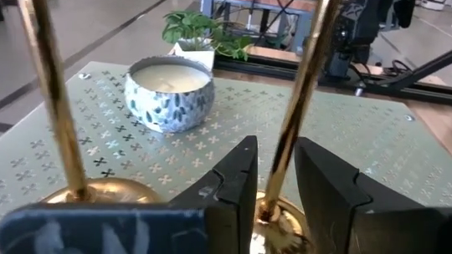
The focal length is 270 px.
left/right shift for the cream cup located at (x=169, y=92) - left by 67 millimeters
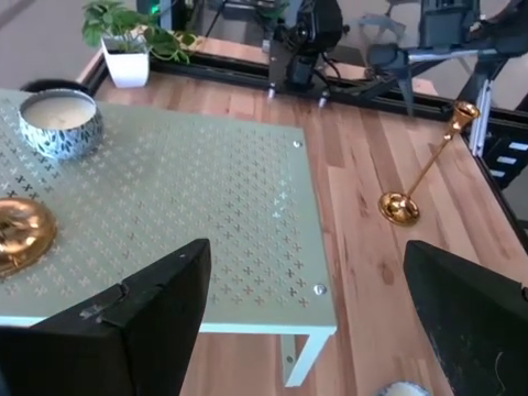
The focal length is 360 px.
left/right shift for the slab located at (x=176, y=187) - left by 99 millimeters
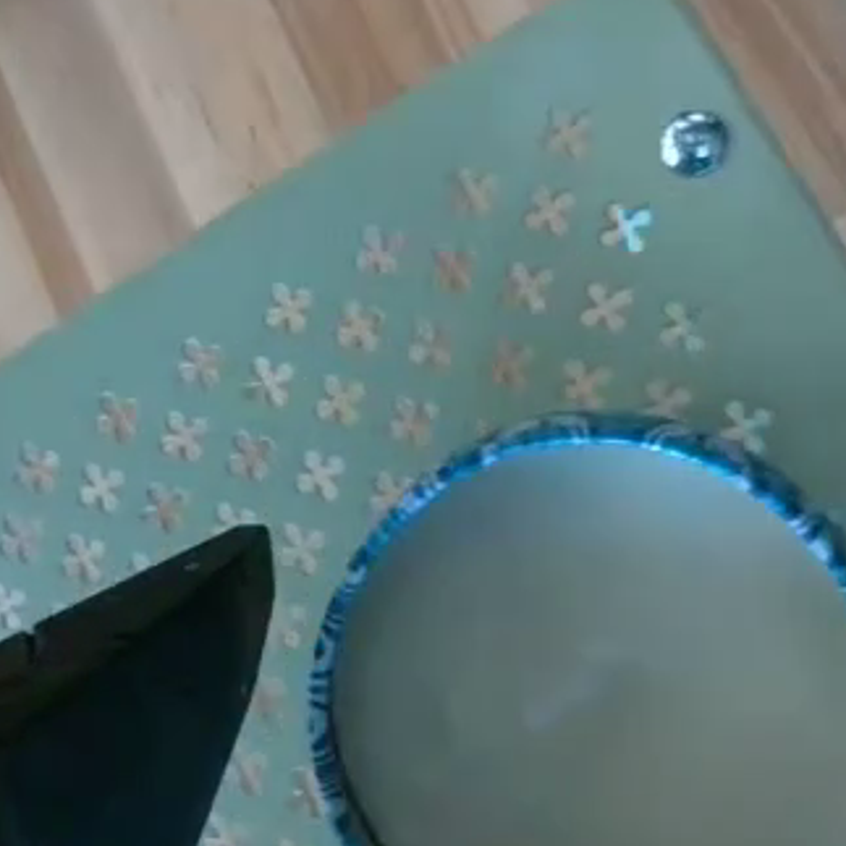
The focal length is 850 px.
left/right shift for the low round cup located at (x=601, y=653) - right by 3 millimeters
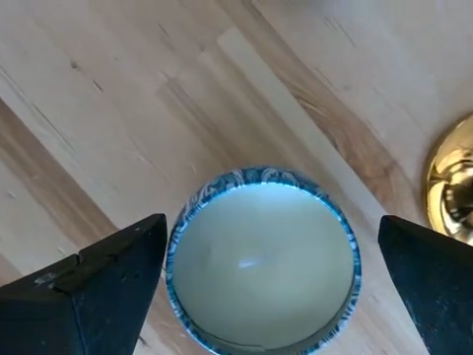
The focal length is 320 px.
left/right shift for the small blue-and-white cup located at (x=264, y=258) - left by 5 millimeters
